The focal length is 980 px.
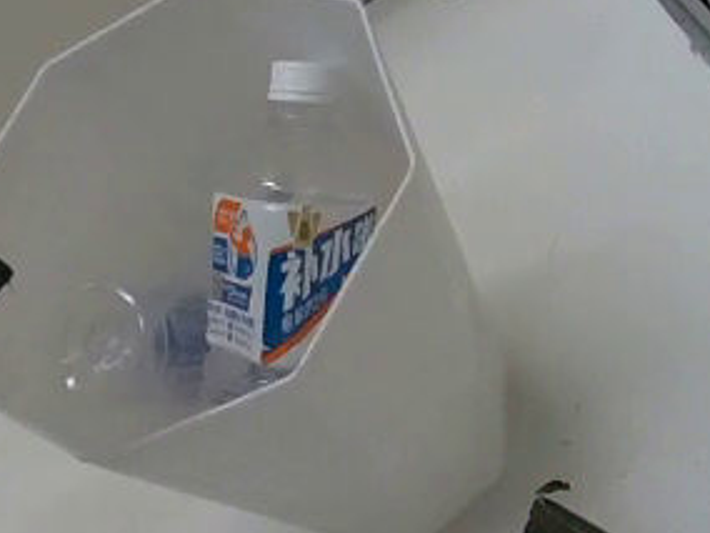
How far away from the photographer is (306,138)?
51.1 cm

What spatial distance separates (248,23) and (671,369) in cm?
31.4

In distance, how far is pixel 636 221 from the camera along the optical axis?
636 mm

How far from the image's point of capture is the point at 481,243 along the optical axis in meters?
0.669

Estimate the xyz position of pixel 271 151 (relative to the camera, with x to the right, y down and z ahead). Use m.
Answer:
(-0.045, -0.059, 0.523)

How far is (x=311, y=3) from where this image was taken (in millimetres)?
418

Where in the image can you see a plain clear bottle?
[98,331]

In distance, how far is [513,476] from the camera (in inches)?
23.04

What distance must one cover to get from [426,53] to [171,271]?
31.6cm

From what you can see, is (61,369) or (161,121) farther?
(161,121)

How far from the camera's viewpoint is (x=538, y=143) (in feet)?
2.261

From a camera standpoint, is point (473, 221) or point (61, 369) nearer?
point (61, 369)

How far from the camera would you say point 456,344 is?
0.438 m

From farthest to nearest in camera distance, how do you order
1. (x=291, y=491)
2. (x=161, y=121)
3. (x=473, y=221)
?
(x=473, y=221), (x=161, y=121), (x=291, y=491)

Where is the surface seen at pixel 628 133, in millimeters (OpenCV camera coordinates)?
(175, -83, 667)

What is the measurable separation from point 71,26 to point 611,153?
39.9 cm

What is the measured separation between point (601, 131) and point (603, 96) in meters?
0.027

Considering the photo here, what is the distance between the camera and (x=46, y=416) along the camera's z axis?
38.7cm
